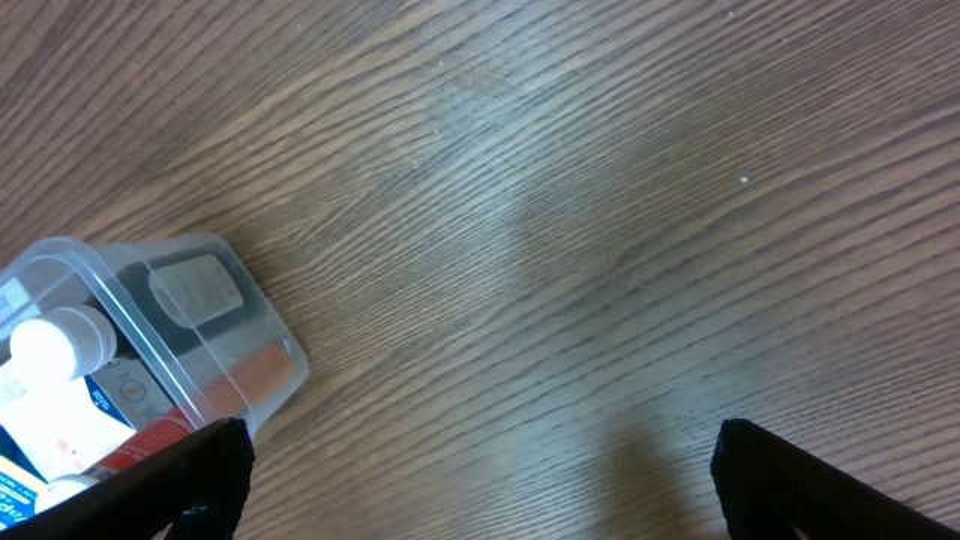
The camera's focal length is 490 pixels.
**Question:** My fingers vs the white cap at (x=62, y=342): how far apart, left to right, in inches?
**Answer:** To be in line with the white cap at (x=62, y=342), the fingertips should slide 6.6 in to the left.

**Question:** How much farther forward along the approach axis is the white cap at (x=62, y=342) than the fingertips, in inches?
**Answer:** To be level with the white cap at (x=62, y=342), the gripper must still advance 3.6 in.

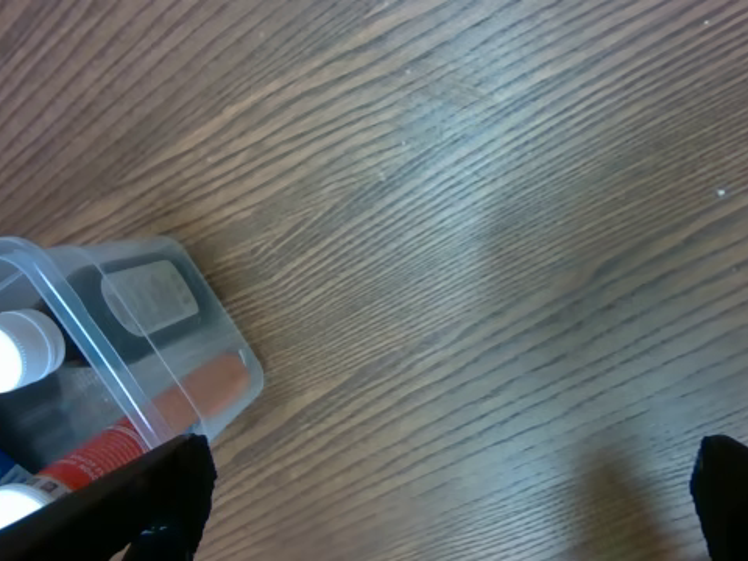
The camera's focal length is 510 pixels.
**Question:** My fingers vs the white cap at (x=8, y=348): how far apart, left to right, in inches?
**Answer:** To be in line with the white cap at (x=8, y=348), the fingertips should slide 6.7 in to the left.

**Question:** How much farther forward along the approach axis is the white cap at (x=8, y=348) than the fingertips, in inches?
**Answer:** To be level with the white cap at (x=8, y=348), the gripper must still advance 3.6 in.

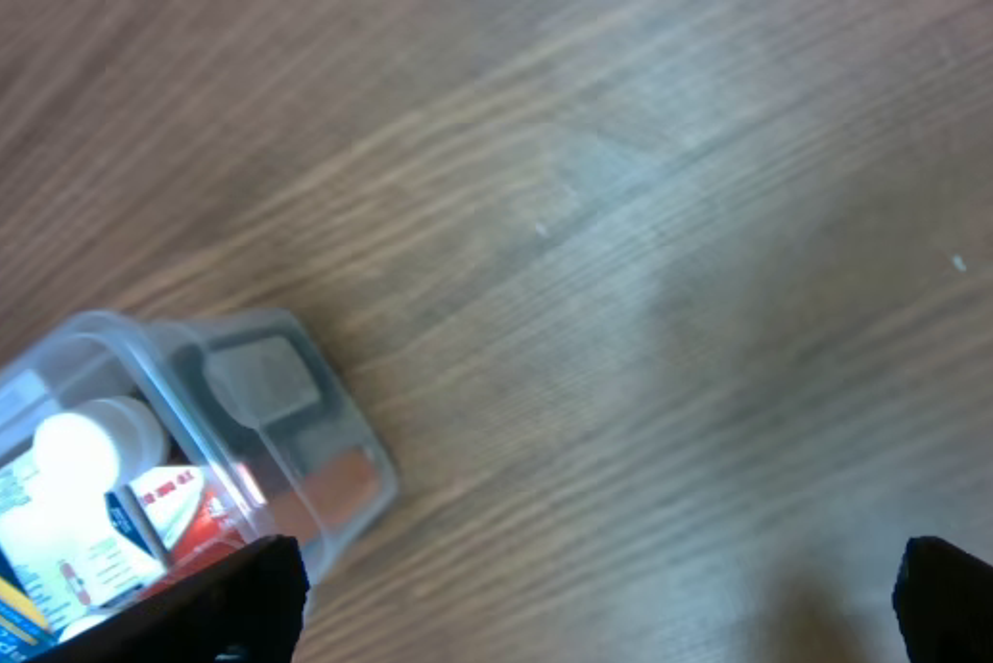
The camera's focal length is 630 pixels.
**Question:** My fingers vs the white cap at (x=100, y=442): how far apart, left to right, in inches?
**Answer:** To be in line with the white cap at (x=100, y=442), the fingertips should slide 6.2 in to the left.

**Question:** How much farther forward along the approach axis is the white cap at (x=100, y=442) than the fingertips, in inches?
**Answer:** To be level with the white cap at (x=100, y=442), the gripper must still advance 3.7 in.

